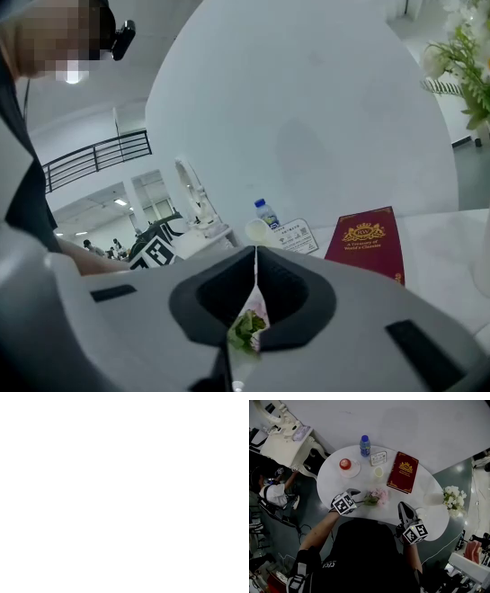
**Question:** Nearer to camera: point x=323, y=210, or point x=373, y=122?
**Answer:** point x=373, y=122

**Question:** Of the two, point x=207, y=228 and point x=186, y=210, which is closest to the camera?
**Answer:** point x=207, y=228

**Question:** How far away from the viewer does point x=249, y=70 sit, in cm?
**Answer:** 42.0 cm

